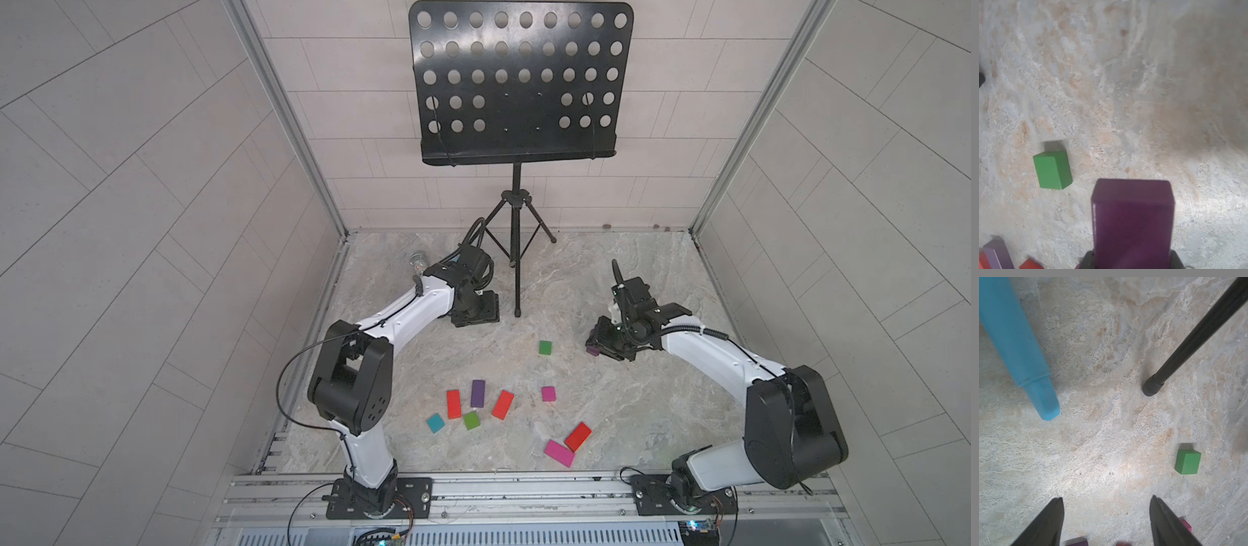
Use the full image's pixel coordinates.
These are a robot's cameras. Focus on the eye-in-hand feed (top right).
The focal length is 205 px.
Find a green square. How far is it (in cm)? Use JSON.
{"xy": [1051, 170], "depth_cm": 19.3}
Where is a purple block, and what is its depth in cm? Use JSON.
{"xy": [1132, 217], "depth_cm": 7.5}
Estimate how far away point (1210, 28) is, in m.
0.120
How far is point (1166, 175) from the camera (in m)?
0.157
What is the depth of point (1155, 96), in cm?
14.5
